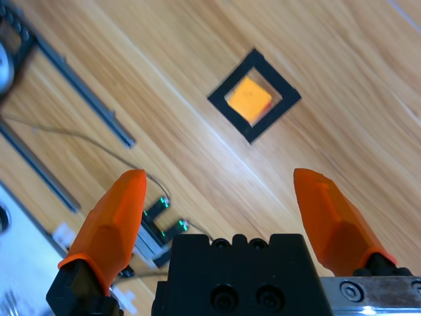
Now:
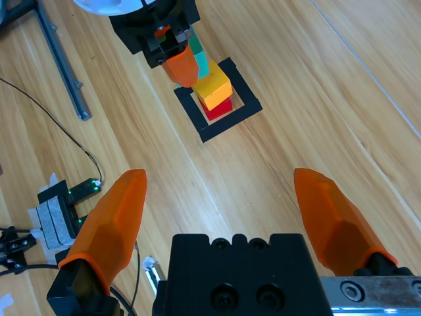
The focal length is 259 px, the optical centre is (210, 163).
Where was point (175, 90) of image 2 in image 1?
[208, 97]
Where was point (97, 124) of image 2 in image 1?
[144, 147]
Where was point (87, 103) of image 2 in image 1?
[127, 129]
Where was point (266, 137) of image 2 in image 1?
[311, 126]
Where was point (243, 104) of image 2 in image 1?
[281, 98]
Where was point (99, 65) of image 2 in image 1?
[123, 88]
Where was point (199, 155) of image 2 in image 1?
[250, 157]
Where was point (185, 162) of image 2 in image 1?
[238, 166]
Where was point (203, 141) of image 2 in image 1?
[250, 143]
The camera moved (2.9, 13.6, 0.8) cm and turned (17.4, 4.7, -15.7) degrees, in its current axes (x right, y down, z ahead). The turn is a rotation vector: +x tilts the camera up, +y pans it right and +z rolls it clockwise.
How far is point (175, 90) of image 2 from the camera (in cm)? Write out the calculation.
Match in image 1: (208, 97)
Lens distortion: small
With the camera's turn undone = (208, 97) rotated by (-17.4, -4.7, 15.7) degrees = (194, 175)
Parallax in y = 175 − 90 = 85 px
Pixels from centre = 175 − 163 = 12 px
Depth = (focal length × move down − pixels from centre × move ahead) ÷ parallax = (259 × 13.6 − 12 × 0.8) ÷ 85 = (3522.4 − 9.6) ÷ 85 = 3512.8 ÷ 85 = 41.3 cm
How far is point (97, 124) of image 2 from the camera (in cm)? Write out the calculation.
Match in image 1: (144, 147)
Lens distortion: small
With the camera's turn undone = (144, 147) rotated by (-17.4, -4.7, 15.7) degrees = (116, 205)
Parallax in y = 205 − 124 = 81 px
Pixels from centre = 205 − 163 = 42 px
Depth = (focal length × move down − pixels from centre × move ahead) ÷ parallax = (259 × 13.6 − 42 × 0.8) ÷ 81 = (3522.4 − 33.6) ÷ 81 = 3488.8 ÷ 81 = 43.1 cm
